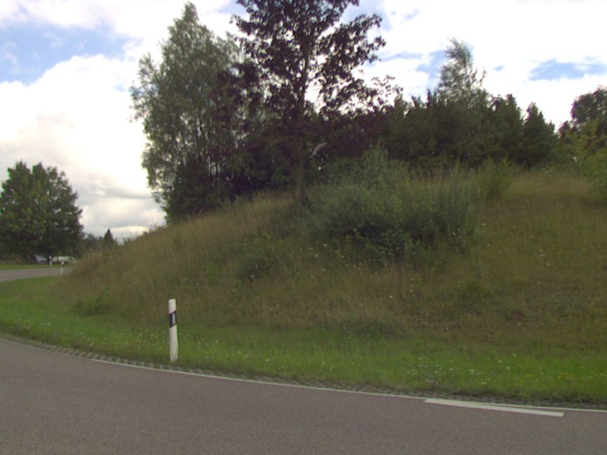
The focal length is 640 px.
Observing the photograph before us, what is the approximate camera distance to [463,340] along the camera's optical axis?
12.6 m

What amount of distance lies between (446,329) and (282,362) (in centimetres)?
376

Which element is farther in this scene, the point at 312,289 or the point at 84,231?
the point at 84,231

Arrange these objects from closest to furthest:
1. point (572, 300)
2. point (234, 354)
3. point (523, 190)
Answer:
point (234, 354) < point (572, 300) < point (523, 190)

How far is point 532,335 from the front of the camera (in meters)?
12.5

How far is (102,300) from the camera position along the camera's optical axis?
1813 centimetres

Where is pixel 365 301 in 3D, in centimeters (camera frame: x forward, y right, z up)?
(1425, 133, -158)

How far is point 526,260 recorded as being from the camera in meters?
15.1

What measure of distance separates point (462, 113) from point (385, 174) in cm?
893

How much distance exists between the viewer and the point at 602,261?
14.8 meters

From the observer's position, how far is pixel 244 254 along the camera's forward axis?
1853cm

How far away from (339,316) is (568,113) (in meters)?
37.9

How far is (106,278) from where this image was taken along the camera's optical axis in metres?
21.8

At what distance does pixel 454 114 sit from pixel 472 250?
1416 centimetres

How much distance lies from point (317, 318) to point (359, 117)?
7469 mm

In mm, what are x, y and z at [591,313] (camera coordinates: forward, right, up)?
(13119, 5562, -1628)

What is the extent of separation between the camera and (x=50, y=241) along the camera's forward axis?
70.9 m

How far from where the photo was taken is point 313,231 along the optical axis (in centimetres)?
1742

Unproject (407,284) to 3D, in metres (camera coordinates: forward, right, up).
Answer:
(14.50, 2.27, -1.23)

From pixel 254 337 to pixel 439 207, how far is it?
5.85m

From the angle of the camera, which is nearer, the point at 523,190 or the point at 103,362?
the point at 103,362

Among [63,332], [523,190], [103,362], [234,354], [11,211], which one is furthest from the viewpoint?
[11,211]

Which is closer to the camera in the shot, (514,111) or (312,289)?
(312,289)
